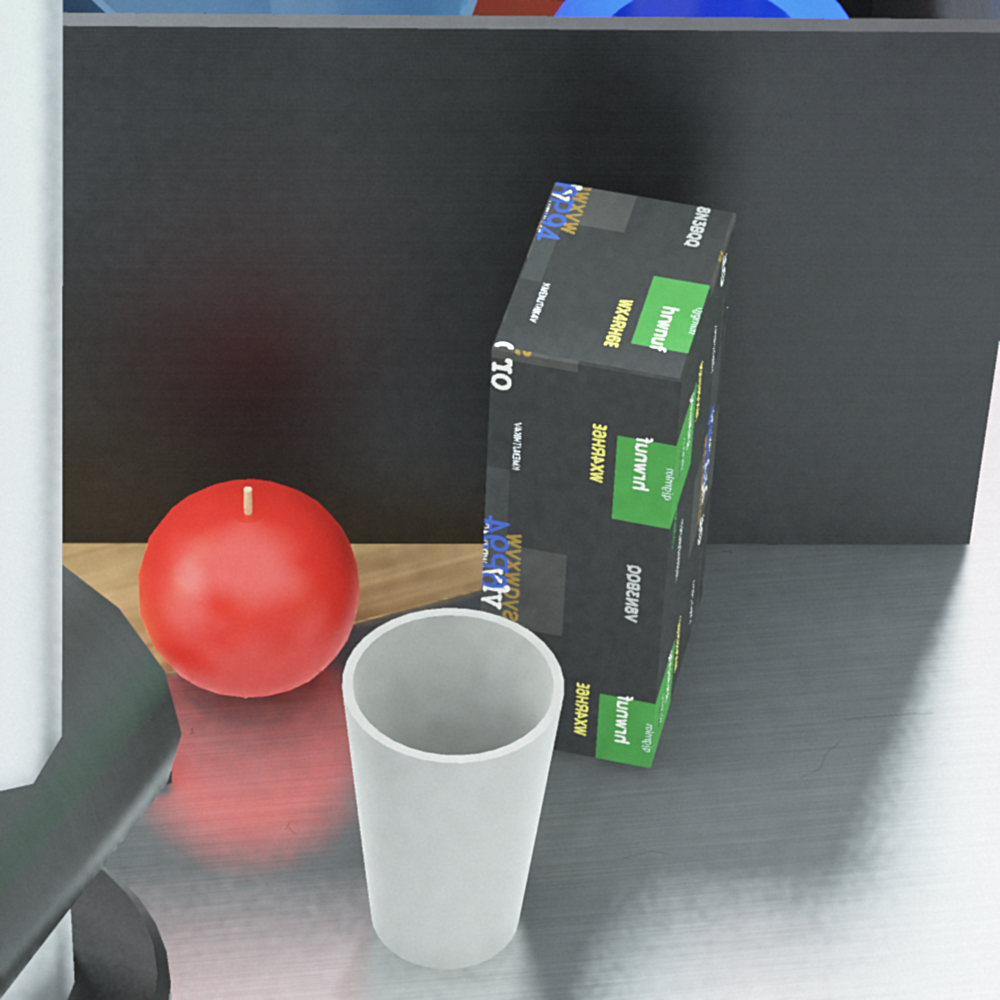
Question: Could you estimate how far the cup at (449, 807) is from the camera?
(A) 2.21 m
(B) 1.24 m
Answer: B

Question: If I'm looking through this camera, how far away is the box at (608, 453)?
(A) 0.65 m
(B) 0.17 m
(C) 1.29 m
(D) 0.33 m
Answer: C

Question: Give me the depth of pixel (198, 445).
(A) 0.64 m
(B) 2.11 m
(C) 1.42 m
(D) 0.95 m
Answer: C

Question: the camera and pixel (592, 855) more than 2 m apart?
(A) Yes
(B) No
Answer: B

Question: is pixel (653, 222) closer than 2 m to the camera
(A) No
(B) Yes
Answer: B

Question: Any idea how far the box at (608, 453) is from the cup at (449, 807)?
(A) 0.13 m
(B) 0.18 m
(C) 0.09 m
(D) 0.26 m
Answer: A

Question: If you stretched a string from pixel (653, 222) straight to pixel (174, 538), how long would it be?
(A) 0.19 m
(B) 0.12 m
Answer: A

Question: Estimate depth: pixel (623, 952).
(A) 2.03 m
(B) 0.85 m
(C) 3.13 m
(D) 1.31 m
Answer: D

